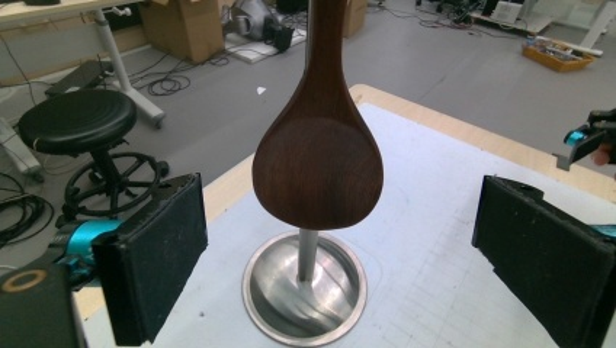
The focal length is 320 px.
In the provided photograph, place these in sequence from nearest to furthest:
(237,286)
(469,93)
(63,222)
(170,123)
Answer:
1. (237,286)
2. (63,222)
3. (170,123)
4. (469,93)

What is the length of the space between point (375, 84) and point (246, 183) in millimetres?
1776

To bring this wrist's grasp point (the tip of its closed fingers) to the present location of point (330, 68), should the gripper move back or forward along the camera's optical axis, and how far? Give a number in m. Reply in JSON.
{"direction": "forward", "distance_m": 0.027}

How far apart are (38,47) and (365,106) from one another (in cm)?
164.9

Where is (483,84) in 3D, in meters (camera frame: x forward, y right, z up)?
(2.145, 1.196, 0.611)

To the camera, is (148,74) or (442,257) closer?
(442,257)

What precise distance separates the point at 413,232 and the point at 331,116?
339 millimetres

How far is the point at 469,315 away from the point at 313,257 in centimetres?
19.7

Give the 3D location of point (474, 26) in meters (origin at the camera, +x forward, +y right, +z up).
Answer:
(3.009, 1.597, 1.418)

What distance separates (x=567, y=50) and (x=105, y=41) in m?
3.249

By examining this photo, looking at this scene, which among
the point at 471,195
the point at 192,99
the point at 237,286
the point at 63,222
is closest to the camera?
the point at 237,286

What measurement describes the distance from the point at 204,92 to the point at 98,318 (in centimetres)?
178.9

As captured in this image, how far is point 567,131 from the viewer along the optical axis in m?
1.771

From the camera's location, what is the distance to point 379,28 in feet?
9.407

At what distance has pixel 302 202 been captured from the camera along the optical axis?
19.1cm

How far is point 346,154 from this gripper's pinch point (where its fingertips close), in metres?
0.056

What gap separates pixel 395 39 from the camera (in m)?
2.687

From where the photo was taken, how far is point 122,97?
1.054 metres

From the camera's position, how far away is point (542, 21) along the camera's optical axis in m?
3.027

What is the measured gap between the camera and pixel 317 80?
0.143 m

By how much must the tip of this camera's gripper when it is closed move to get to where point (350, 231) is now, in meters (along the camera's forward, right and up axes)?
(0.328, 0.050, -0.073)

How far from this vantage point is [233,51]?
7.632 feet

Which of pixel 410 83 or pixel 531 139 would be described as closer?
pixel 531 139

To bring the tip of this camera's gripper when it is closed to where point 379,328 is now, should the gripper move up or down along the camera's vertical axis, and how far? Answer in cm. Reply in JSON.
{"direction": "down", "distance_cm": 16.4}

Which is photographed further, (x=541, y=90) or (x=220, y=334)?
(x=541, y=90)

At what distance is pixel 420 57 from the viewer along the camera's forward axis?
244.1 cm

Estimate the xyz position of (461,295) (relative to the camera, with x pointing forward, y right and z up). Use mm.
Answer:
(378, 185, -146)
